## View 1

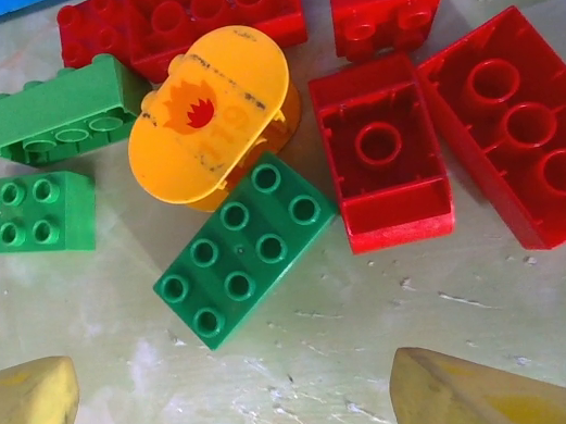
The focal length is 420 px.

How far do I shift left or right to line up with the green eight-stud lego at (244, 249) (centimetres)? Right: 0.5 cm.
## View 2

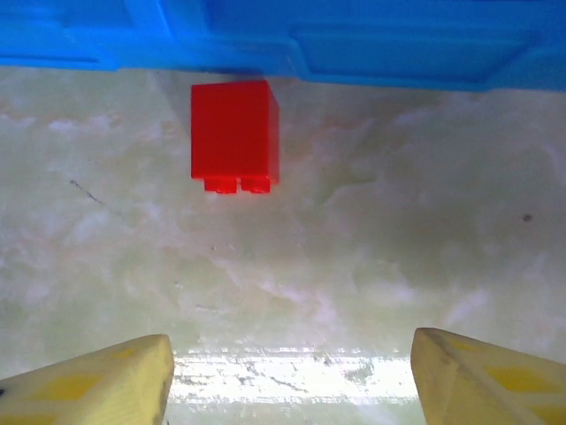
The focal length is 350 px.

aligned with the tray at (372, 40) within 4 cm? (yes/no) No.
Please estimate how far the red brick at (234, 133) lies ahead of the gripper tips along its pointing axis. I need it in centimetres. About 6.8 cm.
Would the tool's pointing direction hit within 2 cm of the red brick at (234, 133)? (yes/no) No.
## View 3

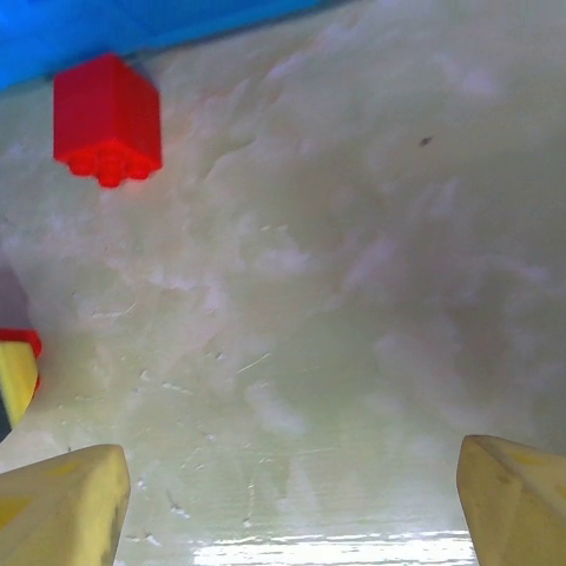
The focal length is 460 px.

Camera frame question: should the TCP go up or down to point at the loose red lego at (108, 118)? Up.
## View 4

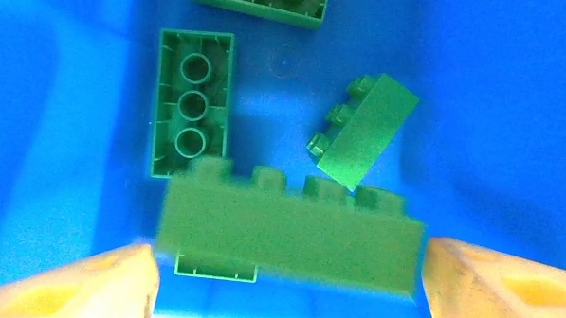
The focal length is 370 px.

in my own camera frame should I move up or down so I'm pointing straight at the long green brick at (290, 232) Up.
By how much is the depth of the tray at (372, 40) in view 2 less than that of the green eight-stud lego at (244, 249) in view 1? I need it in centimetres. 2.9 cm.
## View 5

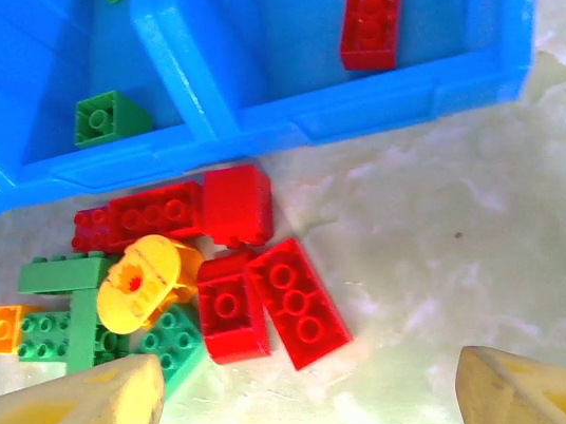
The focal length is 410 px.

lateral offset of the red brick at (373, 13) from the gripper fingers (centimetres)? Right: 4.1 cm.
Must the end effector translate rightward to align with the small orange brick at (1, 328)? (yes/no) No.
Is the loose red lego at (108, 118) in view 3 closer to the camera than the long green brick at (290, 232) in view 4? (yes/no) No.
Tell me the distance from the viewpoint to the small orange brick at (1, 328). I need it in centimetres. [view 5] About 28.0 cm.
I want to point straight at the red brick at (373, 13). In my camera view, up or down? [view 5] Up.
